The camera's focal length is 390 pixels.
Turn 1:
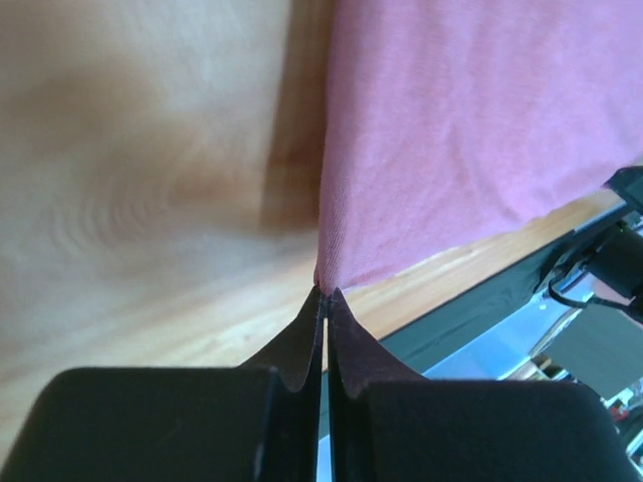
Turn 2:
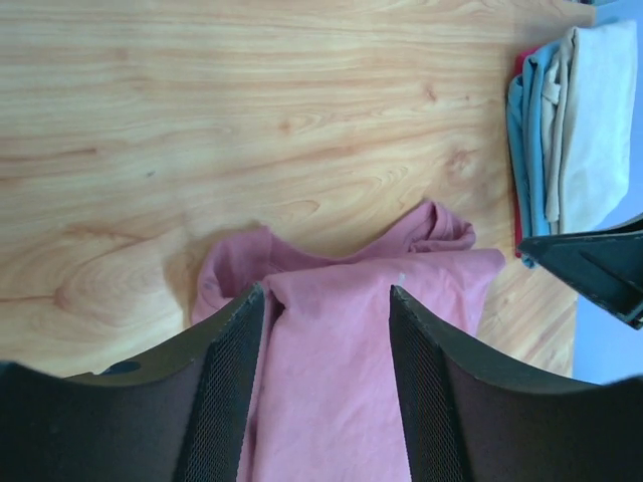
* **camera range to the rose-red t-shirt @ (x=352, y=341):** 0.227 m.
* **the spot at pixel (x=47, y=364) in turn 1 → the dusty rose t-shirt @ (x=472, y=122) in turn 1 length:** 0.170 m.
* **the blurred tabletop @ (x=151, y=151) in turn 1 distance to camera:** 0.098 m.
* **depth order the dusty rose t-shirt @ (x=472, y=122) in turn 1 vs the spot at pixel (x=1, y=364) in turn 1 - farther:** The dusty rose t-shirt @ (x=472, y=122) in turn 1.
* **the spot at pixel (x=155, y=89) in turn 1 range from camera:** 0.089 m.
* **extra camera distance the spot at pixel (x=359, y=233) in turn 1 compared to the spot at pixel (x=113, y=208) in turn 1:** 0.044 m.
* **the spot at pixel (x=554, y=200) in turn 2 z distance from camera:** 0.417 m.
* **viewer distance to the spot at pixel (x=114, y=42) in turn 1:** 0.079 m.
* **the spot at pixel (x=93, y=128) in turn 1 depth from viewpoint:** 0.087 m.
